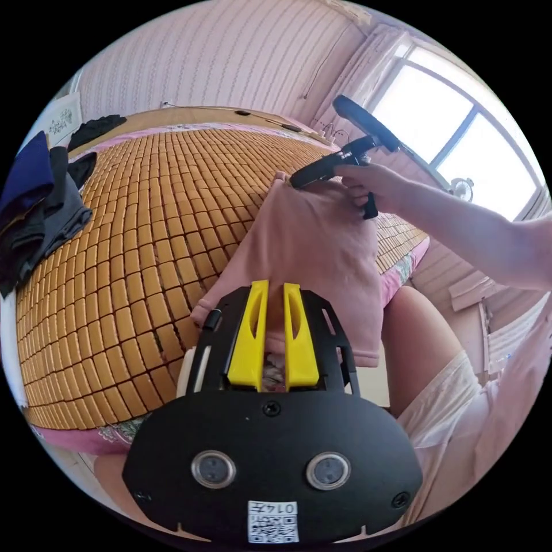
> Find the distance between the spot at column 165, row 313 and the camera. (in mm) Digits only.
164
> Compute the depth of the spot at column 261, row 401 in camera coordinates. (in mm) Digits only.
47
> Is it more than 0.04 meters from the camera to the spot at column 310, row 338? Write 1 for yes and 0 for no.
1
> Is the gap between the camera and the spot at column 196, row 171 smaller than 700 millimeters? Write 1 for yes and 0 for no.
1
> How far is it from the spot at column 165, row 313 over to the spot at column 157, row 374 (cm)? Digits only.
7.2
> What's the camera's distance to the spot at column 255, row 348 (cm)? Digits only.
7.3
